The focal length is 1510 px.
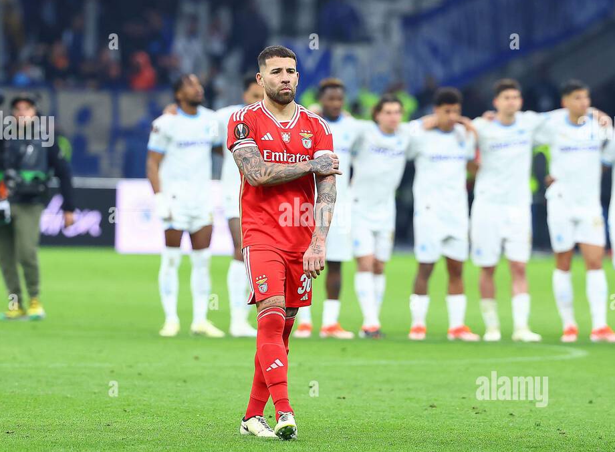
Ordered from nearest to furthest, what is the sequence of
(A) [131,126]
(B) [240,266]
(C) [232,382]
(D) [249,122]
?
(D) [249,122] < (C) [232,382] < (B) [240,266] < (A) [131,126]

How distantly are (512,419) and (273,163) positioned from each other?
2.29 m

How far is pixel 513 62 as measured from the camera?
104 ft

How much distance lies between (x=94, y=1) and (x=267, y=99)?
23.4 m

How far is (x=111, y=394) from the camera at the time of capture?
987cm

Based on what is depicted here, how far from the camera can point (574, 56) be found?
32.3 metres

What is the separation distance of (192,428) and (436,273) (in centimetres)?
1494

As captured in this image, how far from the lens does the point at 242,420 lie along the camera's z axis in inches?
335

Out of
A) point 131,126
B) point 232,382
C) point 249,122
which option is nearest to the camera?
point 249,122

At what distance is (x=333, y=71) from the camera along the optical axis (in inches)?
1166

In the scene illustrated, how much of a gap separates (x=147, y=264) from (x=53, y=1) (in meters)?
9.61

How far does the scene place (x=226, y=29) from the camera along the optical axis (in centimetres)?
3151

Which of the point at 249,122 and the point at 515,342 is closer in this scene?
the point at 249,122

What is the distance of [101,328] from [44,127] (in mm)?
2458

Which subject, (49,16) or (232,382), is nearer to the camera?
(232,382)

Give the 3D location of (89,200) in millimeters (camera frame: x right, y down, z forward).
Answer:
(-3758, -437, 26012)

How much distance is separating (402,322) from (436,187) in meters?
2.28

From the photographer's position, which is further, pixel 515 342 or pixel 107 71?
pixel 107 71

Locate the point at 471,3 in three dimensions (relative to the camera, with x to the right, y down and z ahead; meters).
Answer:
(3.40, -4.62, 31.29)

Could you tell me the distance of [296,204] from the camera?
8.25 metres

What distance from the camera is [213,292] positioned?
19668 mm

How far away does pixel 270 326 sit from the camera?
8.09 meters

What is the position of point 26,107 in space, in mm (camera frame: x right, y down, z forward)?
(-2808, -1189, 15110)
